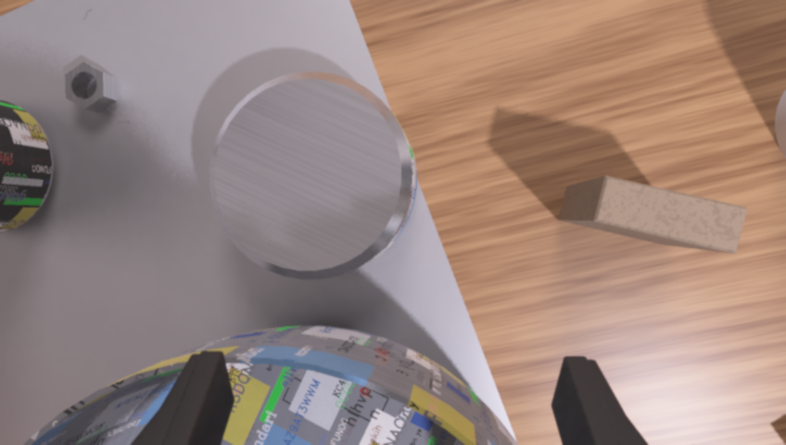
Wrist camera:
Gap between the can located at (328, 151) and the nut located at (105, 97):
2.7 inches
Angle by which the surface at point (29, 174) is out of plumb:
0 degrees
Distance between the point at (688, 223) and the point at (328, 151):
5.1 inches
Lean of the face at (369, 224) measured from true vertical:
90 degrees
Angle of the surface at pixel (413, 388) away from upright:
0 degrees
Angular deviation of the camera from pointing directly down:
6 degrees
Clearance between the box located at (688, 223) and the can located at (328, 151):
2.5 inches
